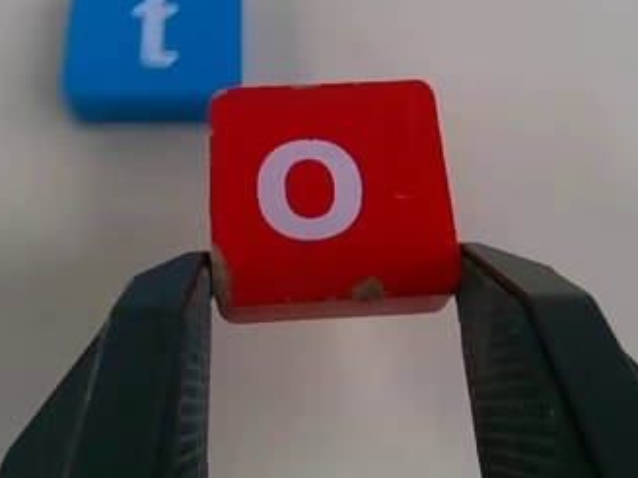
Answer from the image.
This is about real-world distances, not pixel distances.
how far is it the point at column 450, row 232 to the point at column 63, row 216

around 0.075 meters

Depth of the point at column 63, row 216 from the viewer?

around 0.139 meters

Tell me how far into the scene the point at column 450, row 232 sits, measured from the camera.

around 0.099 meters

Tell me which of the point at column 53, row 412 and the point at column 168, row 57 sits nearer to the lens.

the point at column 53, row 412

Tell me if the point at column 537, row 366 is nearer to the camera than 0.1 meters. Reply YES or NO.

YES

